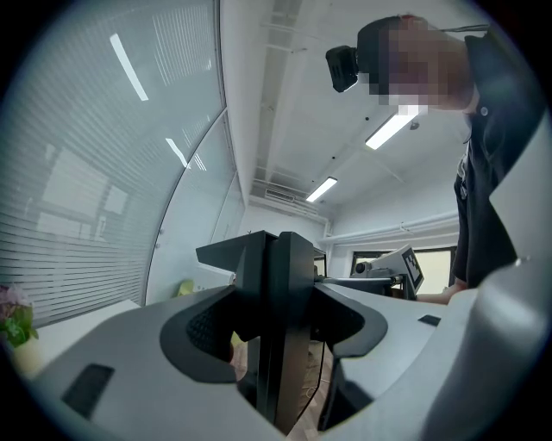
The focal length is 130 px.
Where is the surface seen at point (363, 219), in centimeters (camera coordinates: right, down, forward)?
(222.1, -6.0, 294.2)

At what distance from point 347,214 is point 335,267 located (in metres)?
1.695

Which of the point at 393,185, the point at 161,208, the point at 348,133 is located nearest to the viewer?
the point at 161,208

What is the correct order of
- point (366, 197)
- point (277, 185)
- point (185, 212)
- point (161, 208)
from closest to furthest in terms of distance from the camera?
point (161, 208)
point (185, 212)
point (366, 197)
point (277, 185)

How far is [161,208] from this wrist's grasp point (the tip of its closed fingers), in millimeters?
922

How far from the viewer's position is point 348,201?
3.604m

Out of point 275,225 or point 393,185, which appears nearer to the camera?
point 393,185

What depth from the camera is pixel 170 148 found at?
1.889ft

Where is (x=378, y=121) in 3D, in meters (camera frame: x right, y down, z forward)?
(1.518, -1.487, 1.347)

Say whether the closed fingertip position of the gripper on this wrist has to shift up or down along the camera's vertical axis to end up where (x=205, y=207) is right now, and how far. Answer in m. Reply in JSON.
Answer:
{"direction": "up", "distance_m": 0.210}

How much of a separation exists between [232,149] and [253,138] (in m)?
0.918

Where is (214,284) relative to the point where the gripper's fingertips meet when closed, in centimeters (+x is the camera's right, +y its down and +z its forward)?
(-54.2, 49.6, 89.4)

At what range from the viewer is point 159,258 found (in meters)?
0.704

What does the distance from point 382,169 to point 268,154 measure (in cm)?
259.4

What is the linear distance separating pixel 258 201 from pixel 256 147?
1681mm

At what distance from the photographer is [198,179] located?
3.321 feet

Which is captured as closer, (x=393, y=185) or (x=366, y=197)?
(x=393, y=185)

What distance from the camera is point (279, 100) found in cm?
154.2

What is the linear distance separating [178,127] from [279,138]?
2143 millimetres

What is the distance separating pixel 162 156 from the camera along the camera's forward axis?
54.2 cm

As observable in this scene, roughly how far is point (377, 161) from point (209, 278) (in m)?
2.996

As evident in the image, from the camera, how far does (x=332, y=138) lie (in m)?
2.065

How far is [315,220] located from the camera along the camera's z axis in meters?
4.515

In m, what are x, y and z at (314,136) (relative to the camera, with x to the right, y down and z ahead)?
(0.725, -1.612, 2.151)

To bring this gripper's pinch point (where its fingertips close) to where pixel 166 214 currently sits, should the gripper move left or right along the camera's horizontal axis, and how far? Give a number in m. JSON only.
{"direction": "left", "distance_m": 0.730}

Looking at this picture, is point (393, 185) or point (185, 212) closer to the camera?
point (185, 212)

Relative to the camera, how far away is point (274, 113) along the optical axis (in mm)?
1900
